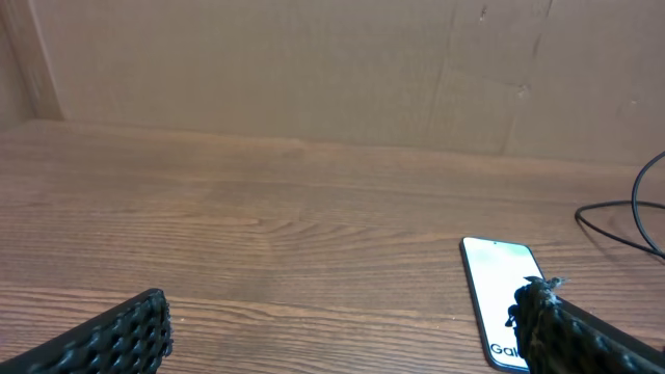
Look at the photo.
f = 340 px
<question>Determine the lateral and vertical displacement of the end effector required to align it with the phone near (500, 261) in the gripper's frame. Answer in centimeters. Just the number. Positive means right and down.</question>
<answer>(17.7, 15.5)</answer>
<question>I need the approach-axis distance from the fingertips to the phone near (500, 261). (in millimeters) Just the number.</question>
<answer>215</answer>
